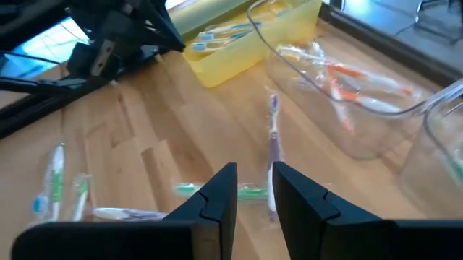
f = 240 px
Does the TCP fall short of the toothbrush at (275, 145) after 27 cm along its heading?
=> No
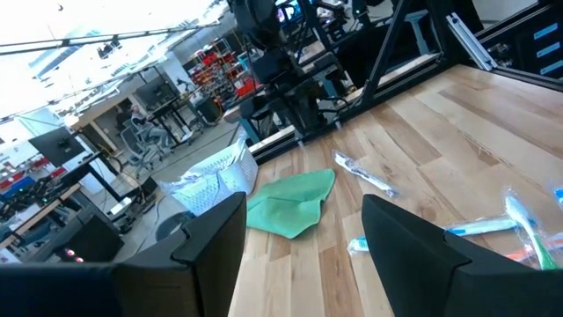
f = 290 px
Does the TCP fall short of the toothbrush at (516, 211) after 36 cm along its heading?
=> No
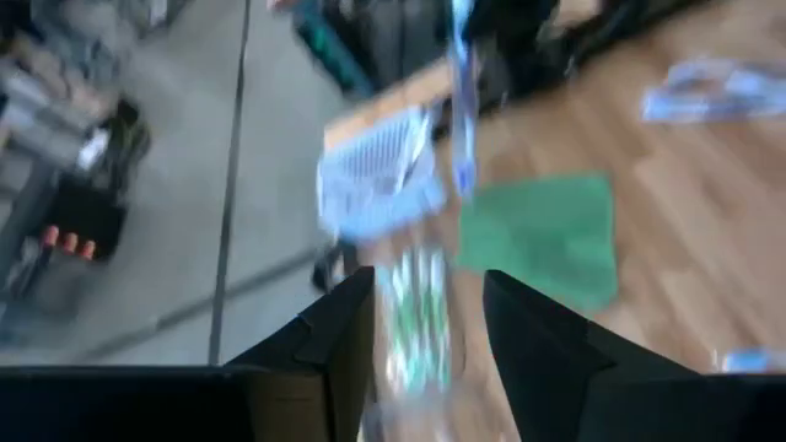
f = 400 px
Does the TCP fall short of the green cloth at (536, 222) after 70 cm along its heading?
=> No
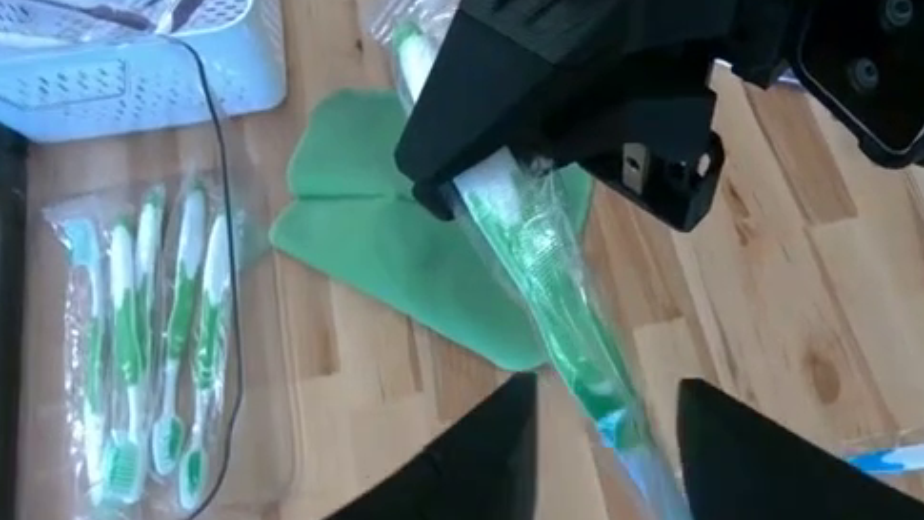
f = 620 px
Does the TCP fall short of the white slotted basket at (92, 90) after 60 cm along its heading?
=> No
